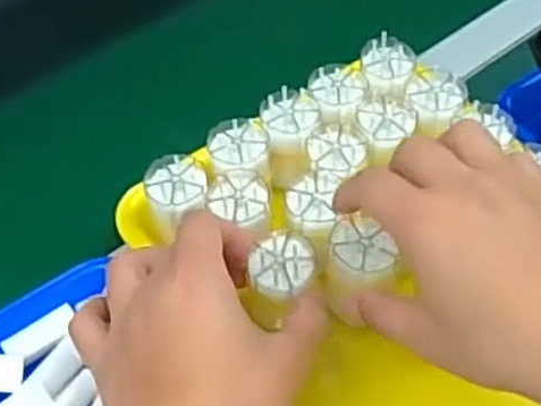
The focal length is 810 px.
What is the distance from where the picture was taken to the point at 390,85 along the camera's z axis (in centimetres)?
53.6

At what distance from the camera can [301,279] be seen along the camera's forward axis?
0.451 meters

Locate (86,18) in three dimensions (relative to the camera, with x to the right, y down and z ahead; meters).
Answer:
(-0.324, -0.326, 1.388)

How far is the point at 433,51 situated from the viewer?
0.706 meters

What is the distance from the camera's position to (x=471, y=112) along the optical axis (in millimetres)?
520

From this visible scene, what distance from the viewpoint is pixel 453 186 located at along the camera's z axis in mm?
376

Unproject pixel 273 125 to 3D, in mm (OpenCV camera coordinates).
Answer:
(2, -51, 516)

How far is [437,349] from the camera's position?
371 millimetres

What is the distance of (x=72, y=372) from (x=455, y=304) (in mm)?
230

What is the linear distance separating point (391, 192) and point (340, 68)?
0.577 ft

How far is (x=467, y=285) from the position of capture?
0.348 metres

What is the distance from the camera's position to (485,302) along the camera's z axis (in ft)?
1.127

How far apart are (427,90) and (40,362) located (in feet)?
0.966

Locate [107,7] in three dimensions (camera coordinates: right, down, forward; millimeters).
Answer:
(-288, -346, 1389)

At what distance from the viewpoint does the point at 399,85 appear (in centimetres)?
53.5
